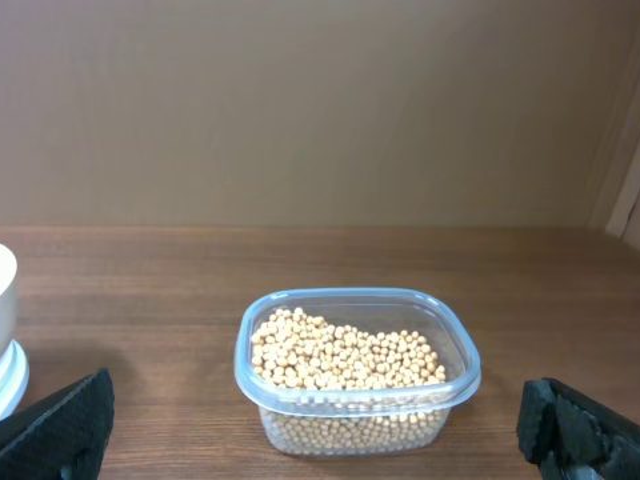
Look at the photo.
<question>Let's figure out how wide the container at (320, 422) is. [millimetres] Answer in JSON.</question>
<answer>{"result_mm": 155}</answer>
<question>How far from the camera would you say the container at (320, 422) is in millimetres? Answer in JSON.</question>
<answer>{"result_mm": 263}</answer>
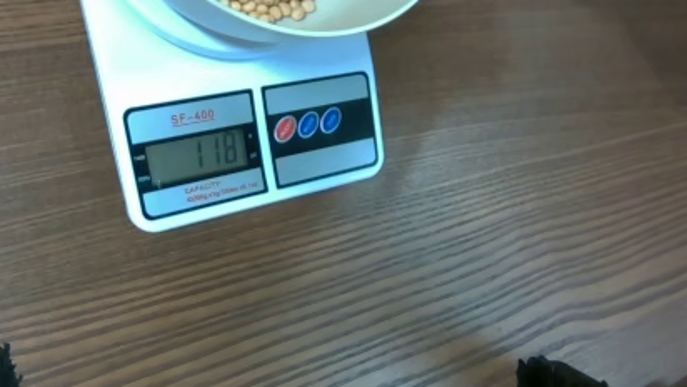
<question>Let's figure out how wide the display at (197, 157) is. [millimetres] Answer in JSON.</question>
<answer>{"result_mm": 21}</answer>
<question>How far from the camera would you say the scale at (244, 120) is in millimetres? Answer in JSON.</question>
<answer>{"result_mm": 283}</answer>
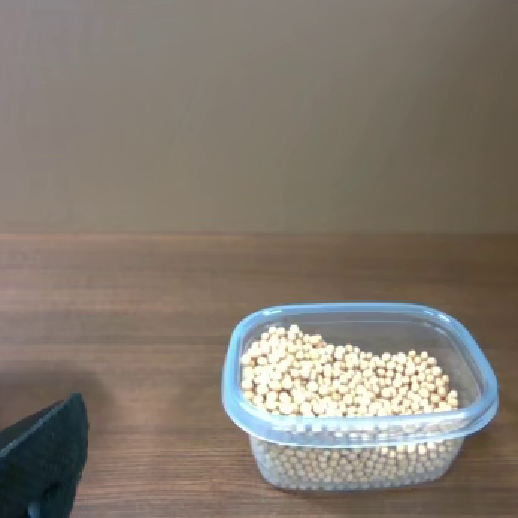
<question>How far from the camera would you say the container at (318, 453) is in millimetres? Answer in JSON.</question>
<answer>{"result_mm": 263}</answer>
